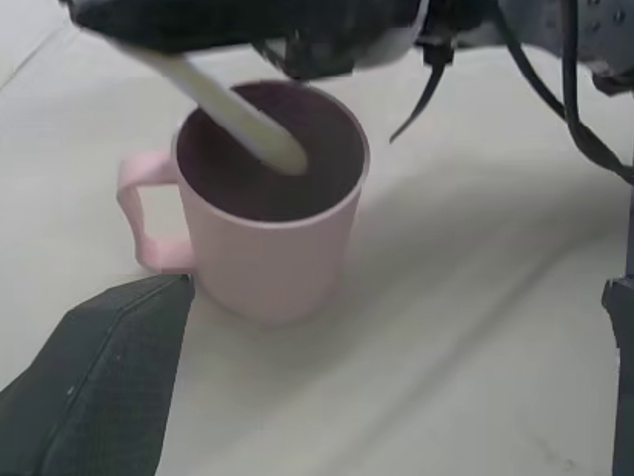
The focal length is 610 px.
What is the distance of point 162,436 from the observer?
0.289ft

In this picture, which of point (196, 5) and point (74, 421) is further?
point (196, 5)

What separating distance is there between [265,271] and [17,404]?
0.193m

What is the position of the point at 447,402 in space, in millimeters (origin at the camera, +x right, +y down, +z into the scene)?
(62, 79, 286)

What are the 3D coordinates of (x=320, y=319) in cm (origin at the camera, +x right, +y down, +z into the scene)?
(0.2, 4.1, 30.7)

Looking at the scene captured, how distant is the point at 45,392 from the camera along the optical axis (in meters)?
0.065

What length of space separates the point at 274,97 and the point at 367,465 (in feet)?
0.542

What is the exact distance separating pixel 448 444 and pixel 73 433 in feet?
0.791

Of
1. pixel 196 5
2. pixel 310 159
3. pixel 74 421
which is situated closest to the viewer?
pixel 74 421

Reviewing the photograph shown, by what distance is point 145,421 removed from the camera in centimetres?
8.1

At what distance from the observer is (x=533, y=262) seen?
1.083ft

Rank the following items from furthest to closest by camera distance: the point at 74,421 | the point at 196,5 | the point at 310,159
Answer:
1. the point at 310,159
2. the point at 196,5
3. the point at 74,421

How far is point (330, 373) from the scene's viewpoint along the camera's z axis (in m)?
0.291

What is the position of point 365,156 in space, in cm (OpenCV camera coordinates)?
(1.9, -3.2, 23.9)

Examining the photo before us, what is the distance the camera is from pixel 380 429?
0.278m

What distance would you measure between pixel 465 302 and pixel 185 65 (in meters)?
0.188

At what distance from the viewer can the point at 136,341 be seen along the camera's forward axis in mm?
78

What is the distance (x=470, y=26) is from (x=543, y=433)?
0.621ft

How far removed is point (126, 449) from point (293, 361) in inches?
8.77

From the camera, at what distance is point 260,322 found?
304 millimetres

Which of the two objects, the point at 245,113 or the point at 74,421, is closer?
the point at 74,421

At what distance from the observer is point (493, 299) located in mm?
318

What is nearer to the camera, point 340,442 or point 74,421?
point 74,421
